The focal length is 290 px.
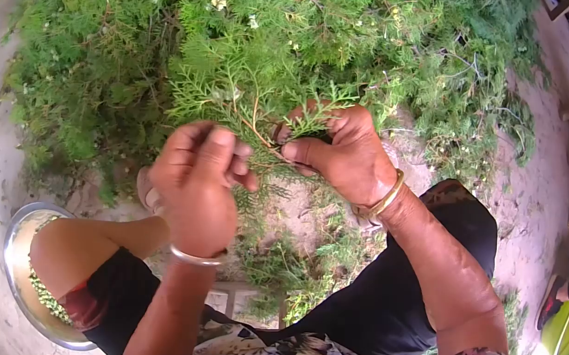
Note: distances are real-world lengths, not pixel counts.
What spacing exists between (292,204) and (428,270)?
0.49 meters

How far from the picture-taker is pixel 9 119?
718 millimetres

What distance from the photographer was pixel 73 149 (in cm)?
60.3

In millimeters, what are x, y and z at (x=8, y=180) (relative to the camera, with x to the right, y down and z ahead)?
(-1035, 31, 708)

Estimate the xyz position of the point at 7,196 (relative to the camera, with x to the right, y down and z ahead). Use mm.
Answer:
(-1040, 97, 705)

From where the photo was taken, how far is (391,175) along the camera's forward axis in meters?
0.23

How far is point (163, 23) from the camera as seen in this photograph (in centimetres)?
49.4

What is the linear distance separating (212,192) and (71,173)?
794mm

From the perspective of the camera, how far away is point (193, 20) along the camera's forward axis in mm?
476

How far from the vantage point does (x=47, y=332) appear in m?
0.54

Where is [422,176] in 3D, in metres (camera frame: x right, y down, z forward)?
(0.390, 0.001, 0.732)

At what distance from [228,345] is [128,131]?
655 mm

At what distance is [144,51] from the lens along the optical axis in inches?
21.23

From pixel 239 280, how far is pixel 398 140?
567 mm

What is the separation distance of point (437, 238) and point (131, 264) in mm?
422

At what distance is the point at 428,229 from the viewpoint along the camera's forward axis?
23.8 centimetres

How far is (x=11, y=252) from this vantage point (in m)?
0.57

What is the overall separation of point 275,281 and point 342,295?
0.29m
